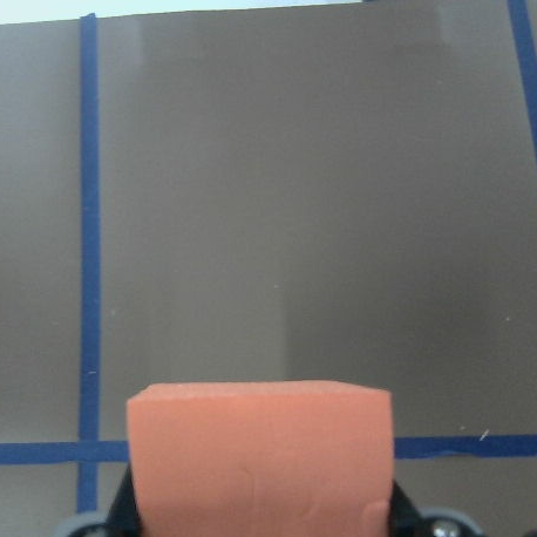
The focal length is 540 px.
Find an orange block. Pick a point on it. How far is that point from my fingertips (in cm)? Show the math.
Where the fingertips would meet: pixel (251, 479), depth ≈ 16.0 cm
Orange block: pixel (253, 471), depth ≈ 12.0 cm
Forward = object depth - fingertip depth = 12.0 - 16.0 = -4.0 cm
Right of the fingertips ≈ -0.3 cm
Down from the fingertips ≈ -1.6 cm
Total distance = sqrt(forward^2 + right^2 + down^2) = sqrt((-4.0)^2 + (-0.3)^2 + (-1.6)^2) = 4.3 cm
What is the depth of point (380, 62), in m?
0.29
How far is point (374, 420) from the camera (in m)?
0.12
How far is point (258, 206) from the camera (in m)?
0.27
